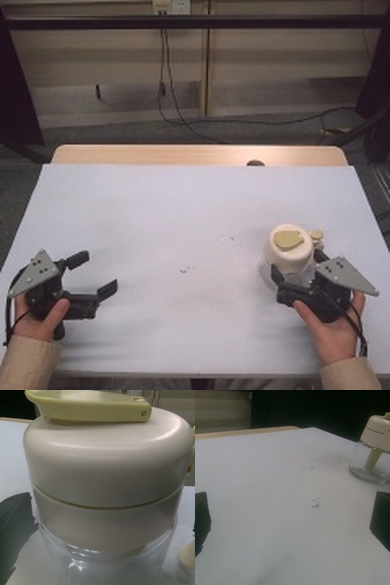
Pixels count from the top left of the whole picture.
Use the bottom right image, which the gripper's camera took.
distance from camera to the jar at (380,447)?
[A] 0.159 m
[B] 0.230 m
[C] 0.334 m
[C] 0.334 m
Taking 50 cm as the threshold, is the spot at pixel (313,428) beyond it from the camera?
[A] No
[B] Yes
[B] Yes
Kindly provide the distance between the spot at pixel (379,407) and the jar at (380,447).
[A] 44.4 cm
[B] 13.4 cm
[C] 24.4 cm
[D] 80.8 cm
[A] 44.4 cm
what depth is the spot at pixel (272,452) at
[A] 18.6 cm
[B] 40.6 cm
[B] 40.6 cm
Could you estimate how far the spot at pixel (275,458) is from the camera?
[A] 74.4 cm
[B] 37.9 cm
[B] 37.9 cm
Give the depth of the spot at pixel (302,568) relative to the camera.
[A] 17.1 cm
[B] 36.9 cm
[A] 17.1 cm
